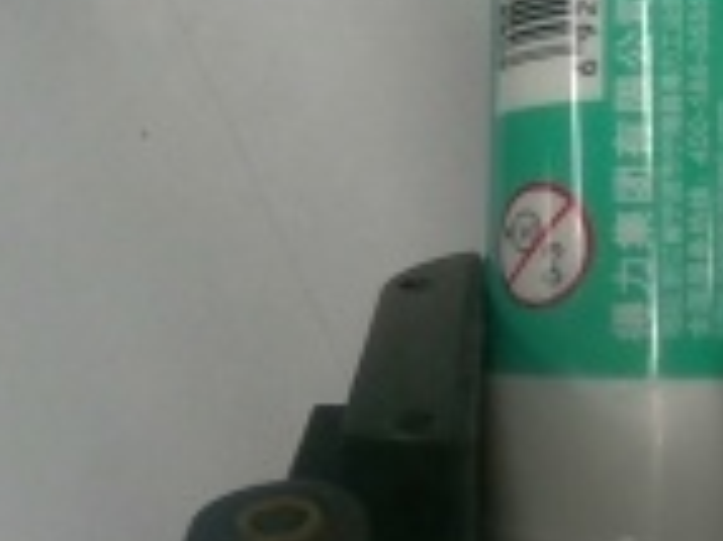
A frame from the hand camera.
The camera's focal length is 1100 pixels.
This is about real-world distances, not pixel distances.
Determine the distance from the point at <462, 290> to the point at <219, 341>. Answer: 9.5 cm
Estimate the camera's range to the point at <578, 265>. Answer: 7.3 cm
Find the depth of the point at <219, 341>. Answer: 17.5 cm
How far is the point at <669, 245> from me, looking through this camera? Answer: 7.2 cm
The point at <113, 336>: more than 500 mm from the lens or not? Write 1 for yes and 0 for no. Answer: 0
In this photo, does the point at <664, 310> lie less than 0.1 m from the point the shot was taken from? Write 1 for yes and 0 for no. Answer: 1
